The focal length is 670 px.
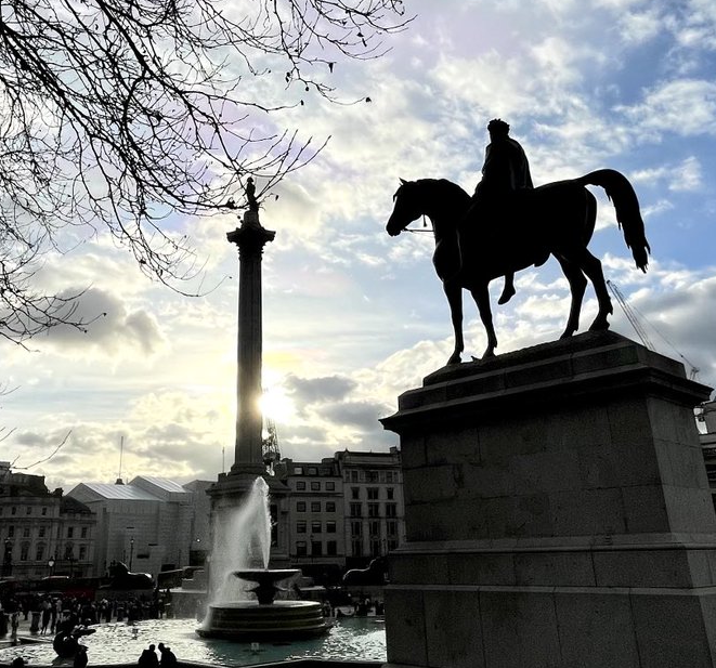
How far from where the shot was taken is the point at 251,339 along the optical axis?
1762 inches

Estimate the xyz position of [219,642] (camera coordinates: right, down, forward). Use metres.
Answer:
(-5.13, 11.27, 23.79)

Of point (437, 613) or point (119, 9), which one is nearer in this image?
point (119, 9)

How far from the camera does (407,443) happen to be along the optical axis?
8831 mm

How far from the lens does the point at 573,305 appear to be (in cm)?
887

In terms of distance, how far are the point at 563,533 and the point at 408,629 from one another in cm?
226

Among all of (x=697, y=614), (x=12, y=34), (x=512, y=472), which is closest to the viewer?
(x=12, y=34)

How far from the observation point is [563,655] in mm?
6997

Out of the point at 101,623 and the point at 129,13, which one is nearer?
the point at 129,13

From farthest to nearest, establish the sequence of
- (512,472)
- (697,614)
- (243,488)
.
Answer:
(243,488) → (512,472) → (697,614)

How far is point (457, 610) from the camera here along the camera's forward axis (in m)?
7.81

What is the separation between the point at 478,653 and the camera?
7560mm

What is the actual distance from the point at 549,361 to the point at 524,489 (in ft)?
4.89

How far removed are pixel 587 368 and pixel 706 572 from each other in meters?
2.24

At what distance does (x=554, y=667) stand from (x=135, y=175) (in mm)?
6290

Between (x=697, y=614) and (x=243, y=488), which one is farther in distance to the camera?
(x=243, y=488)

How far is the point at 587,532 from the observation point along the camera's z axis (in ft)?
23.9

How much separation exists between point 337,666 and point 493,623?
1125 cm

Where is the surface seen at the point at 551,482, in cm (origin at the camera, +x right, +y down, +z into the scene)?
(208, 165, 765)

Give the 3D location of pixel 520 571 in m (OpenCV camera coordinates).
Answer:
(1.72, 2.60, 7.51)

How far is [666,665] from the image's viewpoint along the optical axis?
21.1 ft

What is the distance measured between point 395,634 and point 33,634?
1212 inches

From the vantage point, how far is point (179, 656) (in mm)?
19572
